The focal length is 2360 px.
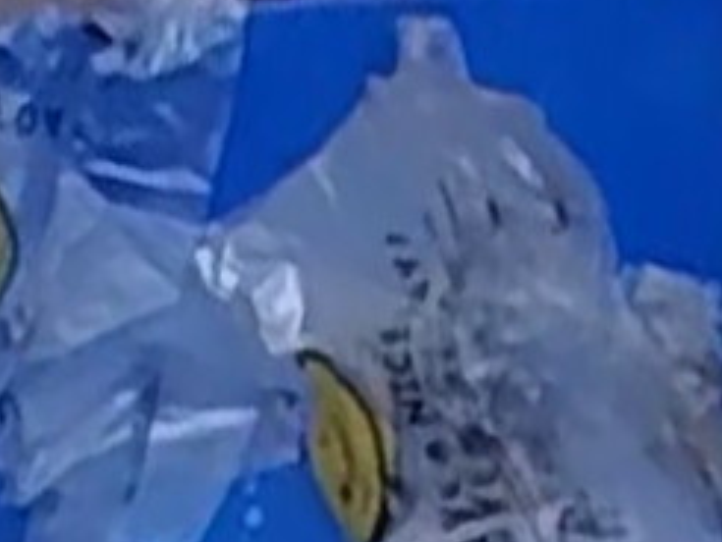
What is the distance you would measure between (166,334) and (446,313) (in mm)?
193

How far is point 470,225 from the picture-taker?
2.727 feet

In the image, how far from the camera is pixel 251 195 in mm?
990

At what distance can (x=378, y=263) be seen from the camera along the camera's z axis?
2.923 ft

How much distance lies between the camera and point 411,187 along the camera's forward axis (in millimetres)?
864

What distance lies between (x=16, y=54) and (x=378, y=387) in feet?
0.798

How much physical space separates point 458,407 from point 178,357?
197mm

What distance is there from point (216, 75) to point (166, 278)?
8.8 centimetres

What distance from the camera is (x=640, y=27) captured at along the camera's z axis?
3.274 ft

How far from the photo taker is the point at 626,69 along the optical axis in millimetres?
1020

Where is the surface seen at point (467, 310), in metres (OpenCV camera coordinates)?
(0.037, 0.014, 0.837)

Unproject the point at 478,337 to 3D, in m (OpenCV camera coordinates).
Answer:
(0.041, 0.023, 0.832)

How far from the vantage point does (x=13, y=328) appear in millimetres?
995

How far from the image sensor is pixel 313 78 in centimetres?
96.6

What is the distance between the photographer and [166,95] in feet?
3.328

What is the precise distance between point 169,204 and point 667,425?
10.25 inches

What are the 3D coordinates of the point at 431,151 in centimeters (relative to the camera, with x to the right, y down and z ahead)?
(2.5, -4.3, 84.9)
